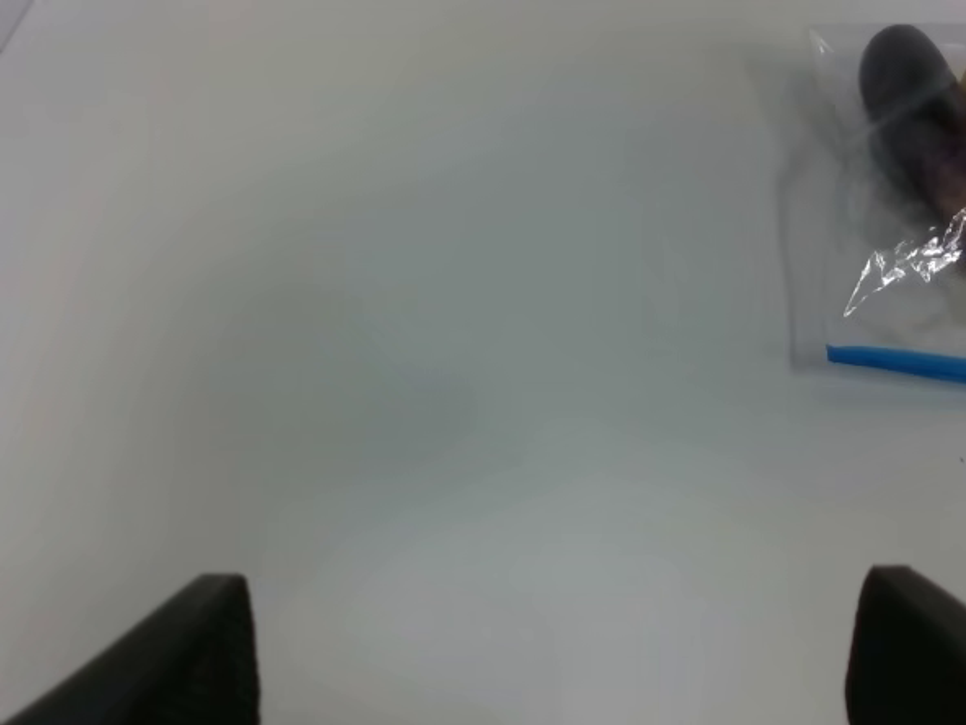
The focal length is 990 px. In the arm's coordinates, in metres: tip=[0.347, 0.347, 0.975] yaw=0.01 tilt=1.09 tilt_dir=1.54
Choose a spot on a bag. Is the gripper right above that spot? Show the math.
Bag: pixel (921, 213)
Where the gripper would land: below the image
Error right in the image: about 0.211 m
Error up in the image: about 0.335 m
Image right, in the arm's axes = (cos(yaw), sin(yaw)) = (cos(0.01), sin(0.01)) = (1.000, 0.010)
Image up, in the arm's axes = (-sin(yaw), cos(yaw)) = (-0.010, 1.000)
Move = error right * image right + error up * image up = 0.211 * (1.000, 0.010) + 0.335 * (-0.010, 1.000) = (0.208, 0.337) m
New position = tip + move = (0.347, 0.347) + (0.208, 0.337) = (0.555, 0.684) m
Length of the move = sqrt(0.208^2 + 0.337^2) = 0.396 m
Lined up (within 0.02 m)? 0.396 >= 0.02, so no
